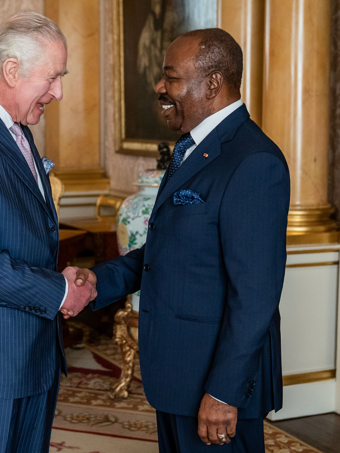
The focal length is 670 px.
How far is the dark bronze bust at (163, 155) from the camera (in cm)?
370.1
